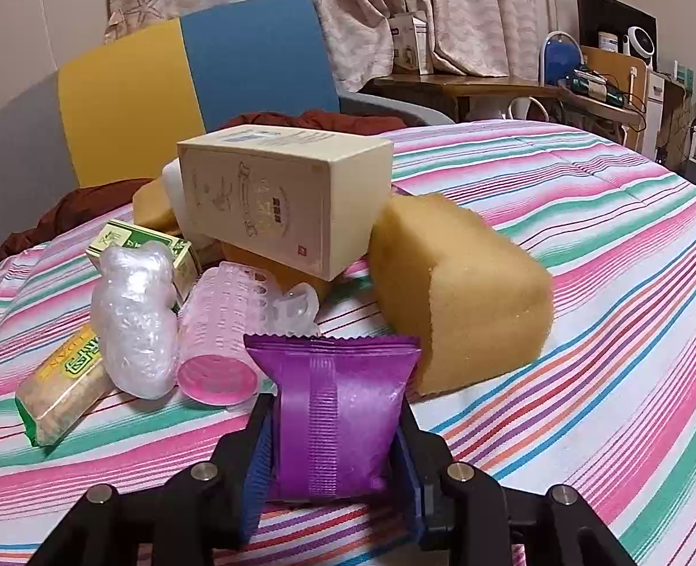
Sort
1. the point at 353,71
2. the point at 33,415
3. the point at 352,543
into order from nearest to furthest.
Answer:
the point at 352,543
the point at 33,415
the point at 353,71

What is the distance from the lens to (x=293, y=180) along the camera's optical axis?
135mm

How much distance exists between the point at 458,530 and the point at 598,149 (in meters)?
0.538

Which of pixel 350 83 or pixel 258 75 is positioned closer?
pixel 258 75

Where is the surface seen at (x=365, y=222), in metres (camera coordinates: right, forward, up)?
(0.008, 0.155, 0.026)

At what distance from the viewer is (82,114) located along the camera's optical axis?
66.7 cm

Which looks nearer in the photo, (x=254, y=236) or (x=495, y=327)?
(x=495, y=327)

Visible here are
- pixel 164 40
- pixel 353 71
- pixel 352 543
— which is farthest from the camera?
pixel 353 71

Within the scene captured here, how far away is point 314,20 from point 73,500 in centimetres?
111.4

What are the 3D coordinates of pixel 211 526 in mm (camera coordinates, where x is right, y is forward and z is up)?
(-28, 58, -50)

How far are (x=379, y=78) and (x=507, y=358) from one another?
1.122m

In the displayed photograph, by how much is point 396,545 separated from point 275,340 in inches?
2.95

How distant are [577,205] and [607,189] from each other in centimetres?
8.1

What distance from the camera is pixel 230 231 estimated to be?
171 millimetres

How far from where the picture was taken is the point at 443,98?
81.6cm

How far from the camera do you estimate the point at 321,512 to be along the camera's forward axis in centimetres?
9.8

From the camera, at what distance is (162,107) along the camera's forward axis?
745 millimetres

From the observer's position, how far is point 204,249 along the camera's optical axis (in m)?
0.213

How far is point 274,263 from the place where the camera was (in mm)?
175

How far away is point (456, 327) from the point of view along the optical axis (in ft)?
0.379

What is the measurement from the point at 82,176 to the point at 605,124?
206.7 centimetres

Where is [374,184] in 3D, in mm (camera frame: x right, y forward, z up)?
(12, 149, 42)

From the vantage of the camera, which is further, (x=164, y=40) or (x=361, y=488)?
(x=164, y=40)
